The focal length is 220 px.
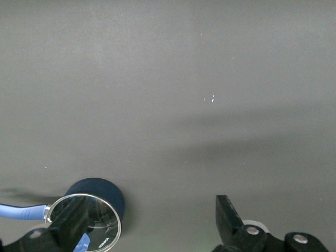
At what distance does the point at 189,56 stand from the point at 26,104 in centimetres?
39.3

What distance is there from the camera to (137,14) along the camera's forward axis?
46.8 centimetres

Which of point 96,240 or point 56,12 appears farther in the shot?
point 96,240

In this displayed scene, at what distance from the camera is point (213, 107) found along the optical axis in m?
0.523

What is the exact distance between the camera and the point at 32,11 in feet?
1.521

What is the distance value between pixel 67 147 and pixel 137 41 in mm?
305

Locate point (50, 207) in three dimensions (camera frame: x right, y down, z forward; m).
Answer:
(-0.261, 0.180, 0.486)

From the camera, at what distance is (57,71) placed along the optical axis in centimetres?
49.6

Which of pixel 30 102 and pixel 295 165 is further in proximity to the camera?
pixel 295 165

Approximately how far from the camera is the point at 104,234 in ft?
1.767

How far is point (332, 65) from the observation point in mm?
501

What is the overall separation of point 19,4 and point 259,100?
0.565 meters

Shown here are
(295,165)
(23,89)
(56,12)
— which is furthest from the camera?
(295,165)

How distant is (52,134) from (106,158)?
14.0cm

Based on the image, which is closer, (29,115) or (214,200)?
(29,115)

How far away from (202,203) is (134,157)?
0.219 metres

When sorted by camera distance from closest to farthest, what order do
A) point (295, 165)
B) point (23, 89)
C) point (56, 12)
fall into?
point (56, 12) → point (23, 89) → point (295, 165)

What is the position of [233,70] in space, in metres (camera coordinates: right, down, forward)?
(0.148, -0.127, 0.501)

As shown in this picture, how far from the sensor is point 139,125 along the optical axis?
0.531 meters

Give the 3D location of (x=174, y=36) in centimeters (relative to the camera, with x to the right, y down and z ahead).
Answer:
(1.5, -19.5, 48.1)

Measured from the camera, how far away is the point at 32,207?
502mm

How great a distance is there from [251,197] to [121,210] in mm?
341

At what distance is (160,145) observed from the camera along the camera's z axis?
546 mm
